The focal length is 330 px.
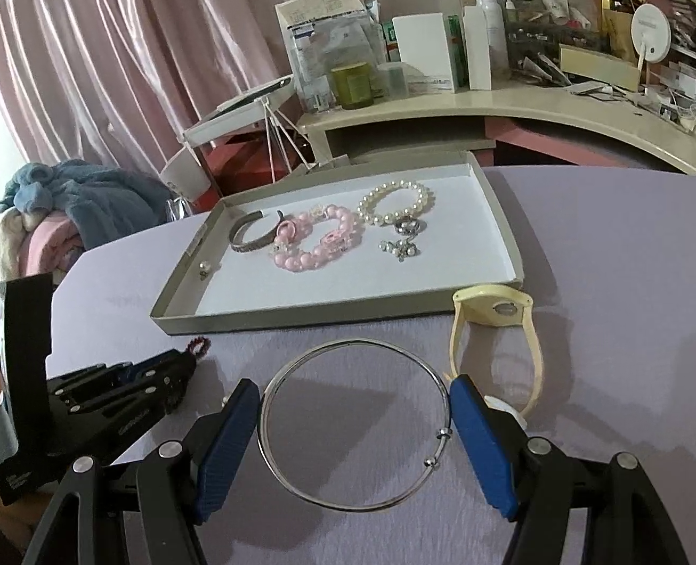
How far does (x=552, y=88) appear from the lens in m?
0.553

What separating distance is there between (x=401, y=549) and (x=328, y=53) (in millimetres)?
764

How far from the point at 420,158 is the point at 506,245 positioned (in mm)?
149

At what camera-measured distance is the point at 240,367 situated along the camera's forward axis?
0.224 m

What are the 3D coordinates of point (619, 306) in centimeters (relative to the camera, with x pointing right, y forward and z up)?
(18.9, 17.1, -1.4)

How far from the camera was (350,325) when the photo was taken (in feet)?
0.736

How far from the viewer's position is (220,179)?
2.285 feet

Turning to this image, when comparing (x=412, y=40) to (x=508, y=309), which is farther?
(x=412, y=40)

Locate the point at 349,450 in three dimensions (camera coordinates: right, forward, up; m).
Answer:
(0.001, 0.163, -0.092)

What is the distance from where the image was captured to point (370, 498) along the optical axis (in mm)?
141

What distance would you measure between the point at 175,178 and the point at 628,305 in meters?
0.748

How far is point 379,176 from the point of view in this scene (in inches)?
13.29

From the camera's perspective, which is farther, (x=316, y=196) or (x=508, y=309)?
(x=316, y=196)

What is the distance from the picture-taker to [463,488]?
0.132 m

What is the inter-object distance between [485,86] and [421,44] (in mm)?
164

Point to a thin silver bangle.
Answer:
[356, 426]

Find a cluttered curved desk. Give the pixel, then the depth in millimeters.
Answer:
(542, 106), 480 millimeters

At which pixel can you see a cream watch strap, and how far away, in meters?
[496, 324], 0.189 meters

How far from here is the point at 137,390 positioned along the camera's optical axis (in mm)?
165

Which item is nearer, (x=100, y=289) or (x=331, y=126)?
(x=100, y=289)
